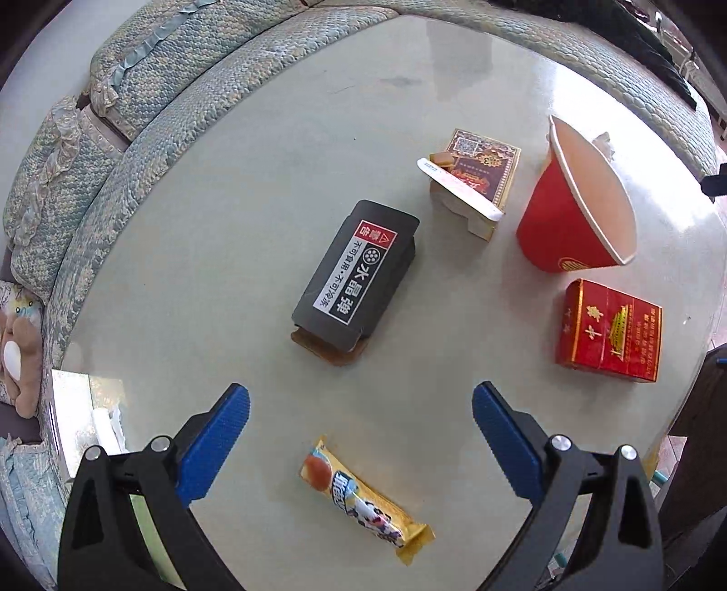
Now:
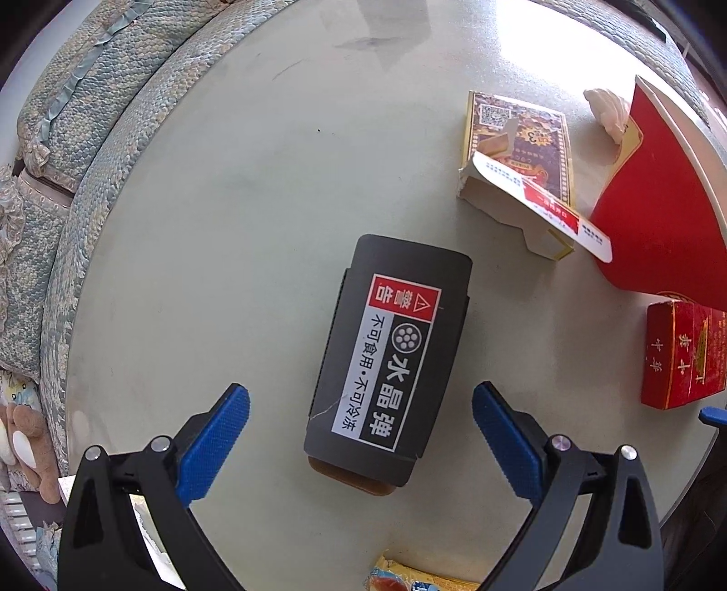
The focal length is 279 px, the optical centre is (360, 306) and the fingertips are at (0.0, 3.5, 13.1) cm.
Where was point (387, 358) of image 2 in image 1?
[357, 265]
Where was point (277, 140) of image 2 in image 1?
[324, 139]
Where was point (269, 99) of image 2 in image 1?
[324, 109]
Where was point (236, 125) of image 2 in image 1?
[294, 122]
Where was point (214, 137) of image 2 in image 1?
[275, 127]
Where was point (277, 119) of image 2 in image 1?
[327, 125]
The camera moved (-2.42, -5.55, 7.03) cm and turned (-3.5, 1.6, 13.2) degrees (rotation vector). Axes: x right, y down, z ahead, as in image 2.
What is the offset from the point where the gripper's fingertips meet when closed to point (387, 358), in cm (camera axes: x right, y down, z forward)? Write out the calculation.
In image 1: (357, 265)
Lens distortion: small
Without the rotation = (357, 265) rotated by (3.5, -1.6, -13.2) degrees = (338, 250)
Parallax in y = 250 - 358 = -108 px
Pixels from centre = 250 - 306 = -56 px
Depth = (focal length * move down - pixels from centre * move ahead) / parallax = (279 * (-5.55) - (-56) * 7.03) / (-108) = (-1548.45 - (-393.68)) / (-108) = -1154.77 / (-108) = 10.7 cm
Right of the camera = (x - centre x) * depth / focal length = (387 - 360) * 10.7 / 279 = 1.0 cm
Down from the camera = (y - centre y) * depth / focal length = (358 - 306) * 10.7 / 279 = 2.0 cm
From the fingertips = (right, down, depth) - fingertips = (1.0, 2.0, 10.7) - (0.0, 3.5, 13.1) = (1.0, -1.5, -2.4) cm
Would the fingertips close on that exact spot? no
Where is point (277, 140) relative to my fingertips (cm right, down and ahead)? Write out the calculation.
In image 1: (324, 139)
Lens distortion: too large to triangulate
Estimated depth ~ 16.8 cm
Right of the camera ~ -5.9 cm
Down from the camera ~ -11.8 cm
From the fingertips = (right, down, depth) - fingertips = (-5.9, -11.8, 16.8) - (0.0, 3.5, 13.1) = (-5.9, -15.3, 3.7) cm
Would the fingertips close on that exact spot? no
